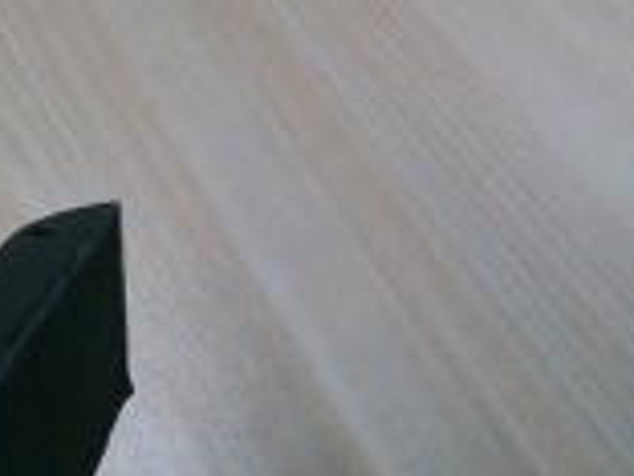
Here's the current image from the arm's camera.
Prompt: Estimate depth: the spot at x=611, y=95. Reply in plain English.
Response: The depth of the spot at x=611, y=95 is 16.4 cm.

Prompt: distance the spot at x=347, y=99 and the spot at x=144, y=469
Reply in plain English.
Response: Taking depth into account, the spot at x=347, y=99 and the spot at x=144, y=469 are 7.8 cm apart.

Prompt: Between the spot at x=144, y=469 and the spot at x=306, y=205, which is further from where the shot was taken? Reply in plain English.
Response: Of the spot at x=306, y=205 and the spot at x=144, y=469, the more remote from the camera is the spot at x=306, y=205.

